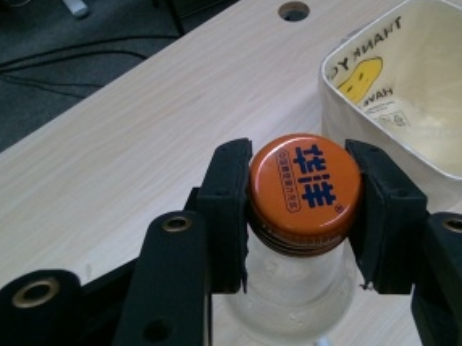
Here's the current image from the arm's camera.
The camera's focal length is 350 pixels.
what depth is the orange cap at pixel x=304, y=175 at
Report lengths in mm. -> 88mm
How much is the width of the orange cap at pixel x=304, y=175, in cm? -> 2.6cm
